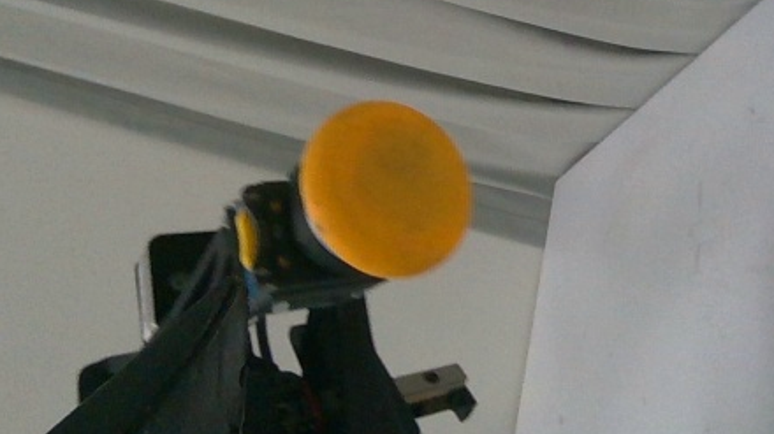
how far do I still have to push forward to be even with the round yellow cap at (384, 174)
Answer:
It's 50 mm.
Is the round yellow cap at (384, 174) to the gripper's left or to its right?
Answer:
Left!
